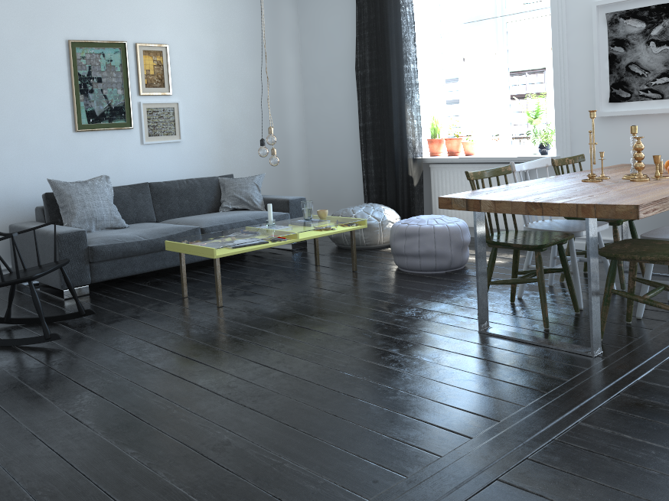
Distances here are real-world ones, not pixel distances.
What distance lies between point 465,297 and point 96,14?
4146 mm

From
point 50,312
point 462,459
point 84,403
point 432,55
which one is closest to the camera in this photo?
point 462,459

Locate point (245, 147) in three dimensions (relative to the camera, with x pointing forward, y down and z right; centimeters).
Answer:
(717, -111, -96)

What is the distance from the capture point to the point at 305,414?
8.88ft

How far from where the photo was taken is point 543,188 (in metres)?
3.67

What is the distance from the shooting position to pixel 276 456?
7.84ft

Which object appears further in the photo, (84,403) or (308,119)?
(308,119)

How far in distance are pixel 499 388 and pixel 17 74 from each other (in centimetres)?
469

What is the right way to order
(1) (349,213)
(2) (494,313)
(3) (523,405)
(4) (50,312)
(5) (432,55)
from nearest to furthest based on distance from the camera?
(3) (523,405) → (2) (494,313) → (4) (50,312) → (1) (349,213) → (5) (432,55)

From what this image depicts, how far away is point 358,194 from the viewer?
730cm

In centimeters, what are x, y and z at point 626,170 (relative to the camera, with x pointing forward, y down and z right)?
(445, -53, 191)

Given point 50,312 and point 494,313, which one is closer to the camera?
point 494,313

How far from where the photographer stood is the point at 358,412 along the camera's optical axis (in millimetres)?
2707

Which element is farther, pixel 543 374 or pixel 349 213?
pixel 349 213

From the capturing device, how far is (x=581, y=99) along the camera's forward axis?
5.35 m

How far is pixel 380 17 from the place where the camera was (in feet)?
21.2

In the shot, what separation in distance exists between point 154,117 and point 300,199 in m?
1.65

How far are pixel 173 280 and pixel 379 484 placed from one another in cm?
344

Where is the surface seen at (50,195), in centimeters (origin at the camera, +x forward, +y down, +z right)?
(543, -45, -232)

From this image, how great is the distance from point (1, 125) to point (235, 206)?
7.02ft

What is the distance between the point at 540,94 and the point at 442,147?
1076 millimetres

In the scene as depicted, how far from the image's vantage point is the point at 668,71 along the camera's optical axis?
4845 mm

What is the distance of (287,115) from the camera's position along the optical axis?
297 inches
